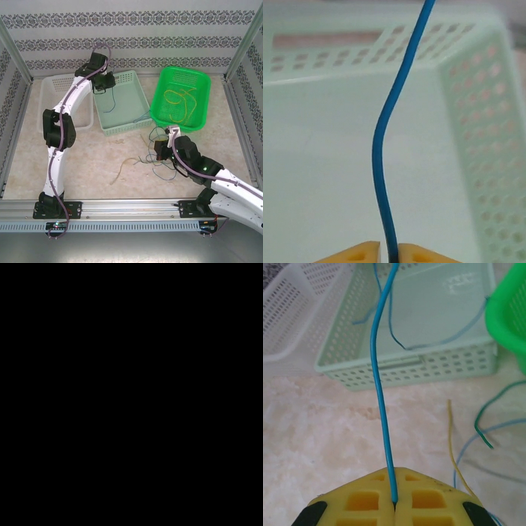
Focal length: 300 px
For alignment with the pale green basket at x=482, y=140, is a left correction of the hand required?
No

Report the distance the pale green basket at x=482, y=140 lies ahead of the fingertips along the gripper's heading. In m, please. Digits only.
0.158

